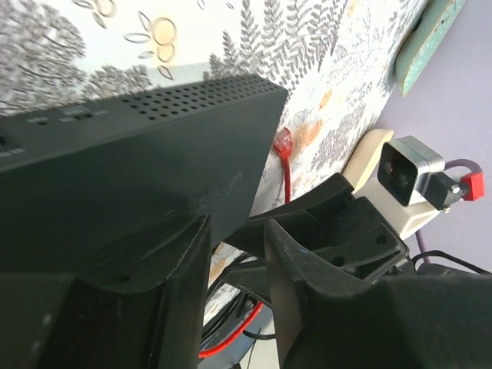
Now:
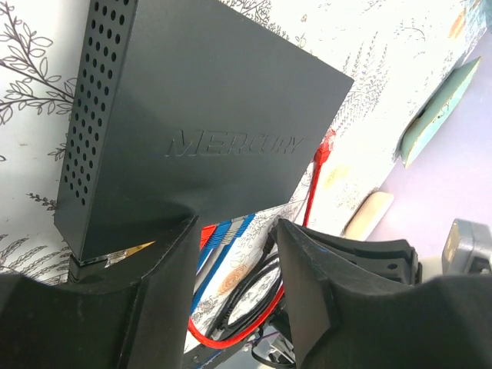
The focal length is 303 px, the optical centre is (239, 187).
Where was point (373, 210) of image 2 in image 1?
[369, 152]
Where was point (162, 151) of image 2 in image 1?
moved
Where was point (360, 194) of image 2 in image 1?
[348, 140]
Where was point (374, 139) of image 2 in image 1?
[349, 80]
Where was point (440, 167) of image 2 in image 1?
[447, 86]
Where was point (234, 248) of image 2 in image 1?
hidden
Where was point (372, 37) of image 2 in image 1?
out of view
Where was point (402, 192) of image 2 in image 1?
[404, 122]
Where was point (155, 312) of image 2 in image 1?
on the gripper
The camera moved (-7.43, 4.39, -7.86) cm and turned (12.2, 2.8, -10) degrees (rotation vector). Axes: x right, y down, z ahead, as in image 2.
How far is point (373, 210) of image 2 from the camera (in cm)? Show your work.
Same point in image 1: (369, 152)
Lens distortion: small
With the camera's turn undone = (369, 152) rotated by (-12.2, -2.8, 10) degrees = (351, 238)
Parallax in y = 238 - 210 = 28 px
Pixels from centre = 238 - 187 = 51 px
Depth = (focal length * move down - pixels from centre * move ahead) / parallax = (303 * 4.39 - 51 * (-7.86)) / 28 = (1330.17 - (-400.86)) / 28 = 1731.03 / 28 = 61.8 cm
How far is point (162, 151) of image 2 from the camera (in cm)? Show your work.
Same point in image 1: it moved, so can't triangulate
Depth by eye ≈ 11.4 cm
